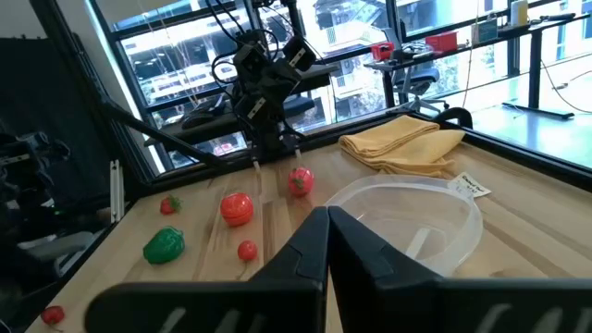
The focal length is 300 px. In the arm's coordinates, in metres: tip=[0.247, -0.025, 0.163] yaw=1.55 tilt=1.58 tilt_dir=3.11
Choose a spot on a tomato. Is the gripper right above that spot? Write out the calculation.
Tomato: pixel (301, 177)
Going straight down, the gripper lands: below the picture
Gap right in the picture ≈ -0.042 m
Gap up in the picture ≈ 0.395 m
Picture right, in the arm's axes = (cos(yaw), sin(yaw)) = (cos(1.55), sin(1.55)) = (0.021, 1.000)
Picture up, in the arm's axes = (-sin(yaw), cos(yaw)) = (-1.000, 0.021)
Move = gap right · picture right + gap up · picture up = -0.042 · (0.021, 1.000) + 0.395 · (-1.000, 0.021) = (-0.396, -0.034) m
New position = tip + move = (0.247, -0.025) + (-0.396, -0.034) = (-0.149, -0.059) m
Length of the move = √((-0.396)² + (-0.034)²) = 0.397 m
Lined up (within 0.02 m)? 0.397 ≥ 0.02, so no
